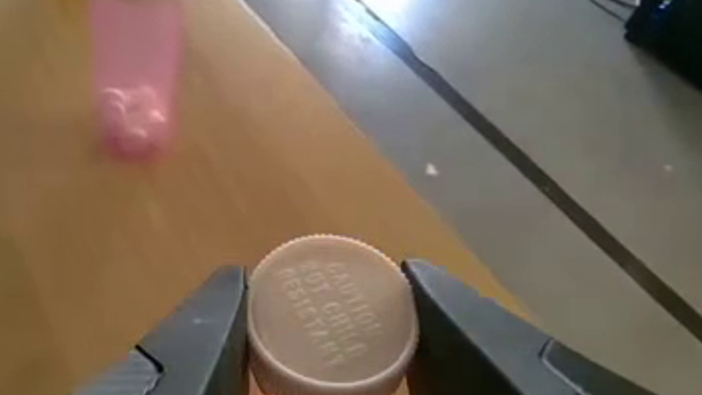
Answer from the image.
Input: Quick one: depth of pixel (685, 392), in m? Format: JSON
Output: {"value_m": 1.464}
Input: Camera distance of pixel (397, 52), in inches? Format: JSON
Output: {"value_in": 81.4}
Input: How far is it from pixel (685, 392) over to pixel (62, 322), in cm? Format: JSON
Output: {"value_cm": 156.8}
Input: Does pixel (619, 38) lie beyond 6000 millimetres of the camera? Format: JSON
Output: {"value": false}
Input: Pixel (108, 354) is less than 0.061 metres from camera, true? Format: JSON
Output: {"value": false}
